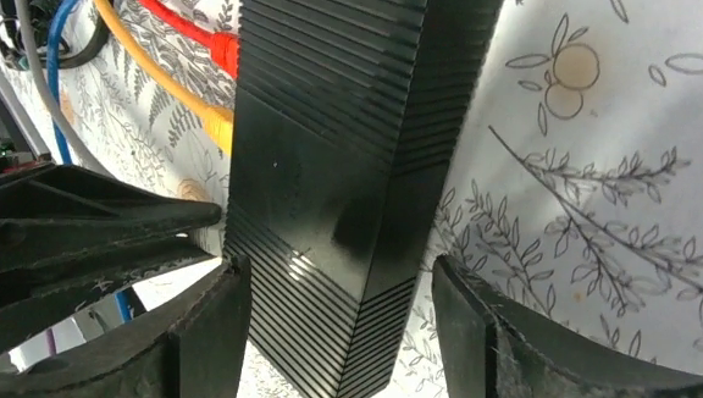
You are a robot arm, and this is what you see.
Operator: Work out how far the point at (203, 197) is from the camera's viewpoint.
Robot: The point at (203, 197) sits about 248 millimetres away.
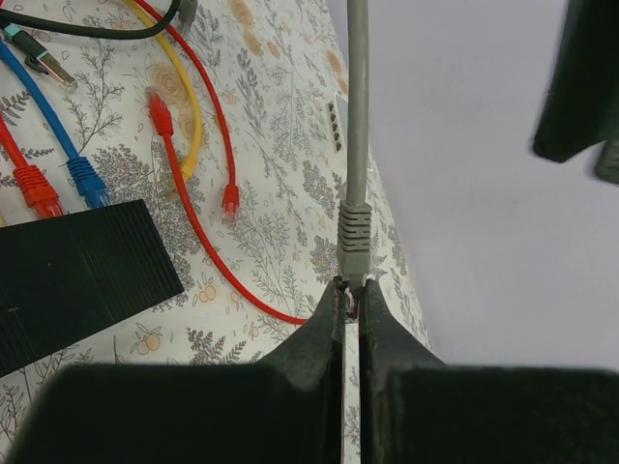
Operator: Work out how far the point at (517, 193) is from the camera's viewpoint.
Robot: The point at (517, 193) sits about 545 millimetres away.
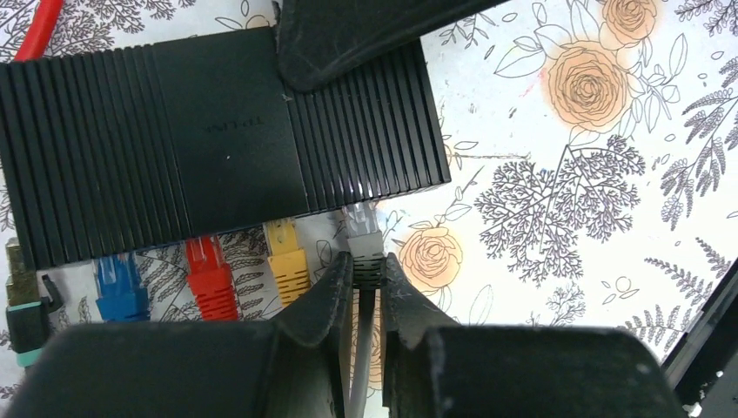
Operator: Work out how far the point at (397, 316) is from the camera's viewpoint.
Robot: The point at (397, 316) sits about 83 millimetres away.
